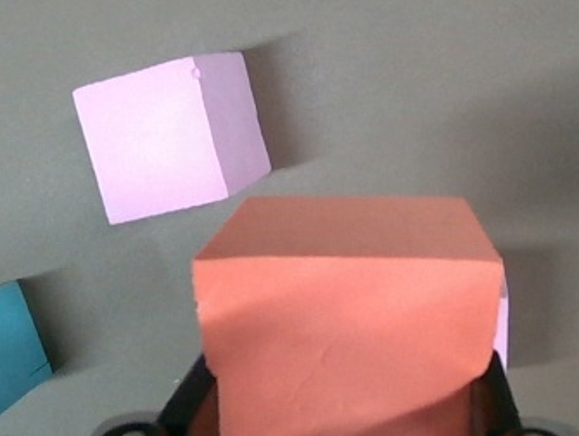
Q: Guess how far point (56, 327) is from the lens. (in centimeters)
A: 41.6 cm
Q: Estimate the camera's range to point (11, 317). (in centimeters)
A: 40.3 cm
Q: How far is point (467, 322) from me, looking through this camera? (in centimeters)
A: 13.3 cm
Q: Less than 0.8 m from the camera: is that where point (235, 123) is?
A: Yes
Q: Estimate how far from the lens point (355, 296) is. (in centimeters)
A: 13.5 cm
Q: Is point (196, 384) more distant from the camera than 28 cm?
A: No
